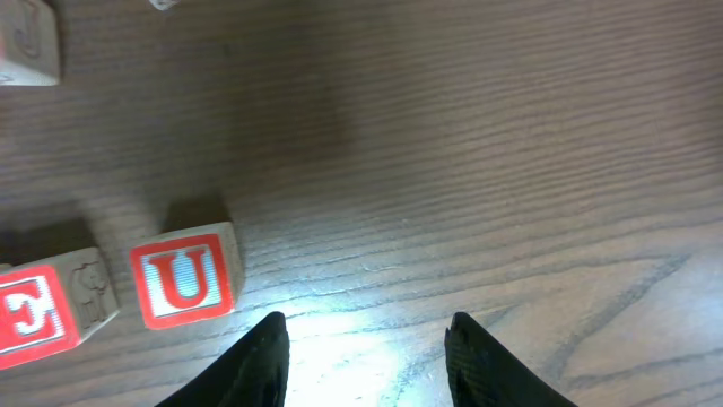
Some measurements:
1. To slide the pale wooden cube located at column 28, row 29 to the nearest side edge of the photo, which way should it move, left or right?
left
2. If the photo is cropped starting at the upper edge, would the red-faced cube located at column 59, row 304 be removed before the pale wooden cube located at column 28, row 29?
no
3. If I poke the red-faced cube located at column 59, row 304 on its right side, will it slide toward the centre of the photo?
no
